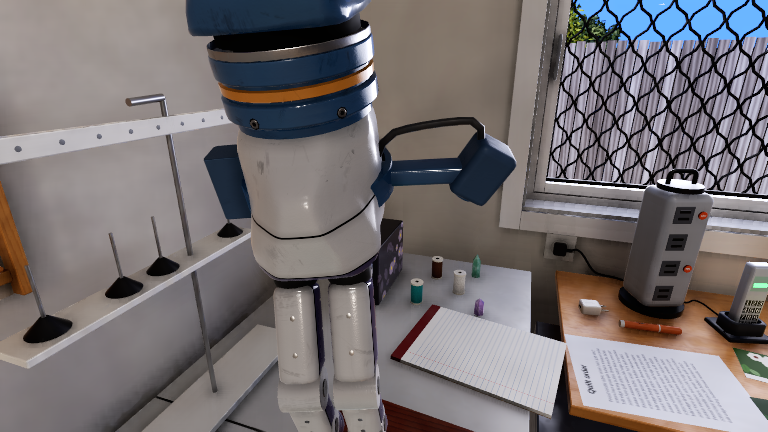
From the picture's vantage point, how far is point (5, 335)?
19.87 inches

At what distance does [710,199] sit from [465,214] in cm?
60.2

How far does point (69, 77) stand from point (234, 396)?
54.0 centimetres

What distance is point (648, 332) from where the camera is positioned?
35.63 inches

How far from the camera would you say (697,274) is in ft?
3.630

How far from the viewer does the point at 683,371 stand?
2.584 ft

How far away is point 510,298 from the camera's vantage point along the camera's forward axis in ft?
3.284

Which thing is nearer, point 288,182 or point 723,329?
point 288,182

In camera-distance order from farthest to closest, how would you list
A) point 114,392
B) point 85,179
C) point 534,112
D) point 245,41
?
1. point 534,112
2. point 114,392
3. point 85,179
4. point 245,41

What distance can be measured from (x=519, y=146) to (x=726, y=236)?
570 mm

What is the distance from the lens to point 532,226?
1199mm

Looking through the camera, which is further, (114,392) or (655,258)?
(655,258)

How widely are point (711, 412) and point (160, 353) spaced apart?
978mm

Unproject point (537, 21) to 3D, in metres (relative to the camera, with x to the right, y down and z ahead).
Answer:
(0.391, -0.496, 1.026)

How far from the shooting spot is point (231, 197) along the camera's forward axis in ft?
0.585

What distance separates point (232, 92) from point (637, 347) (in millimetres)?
984

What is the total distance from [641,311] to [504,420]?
1.772 ft

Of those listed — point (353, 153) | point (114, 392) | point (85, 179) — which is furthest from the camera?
point (114, 392)

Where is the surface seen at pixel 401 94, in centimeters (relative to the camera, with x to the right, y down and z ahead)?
(5.3, -36.6, 121.5)

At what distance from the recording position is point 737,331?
872 mm

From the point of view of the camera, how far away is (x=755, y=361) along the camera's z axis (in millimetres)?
814

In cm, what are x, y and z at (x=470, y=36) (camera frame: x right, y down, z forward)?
(23.6, -49.1, 110.1)
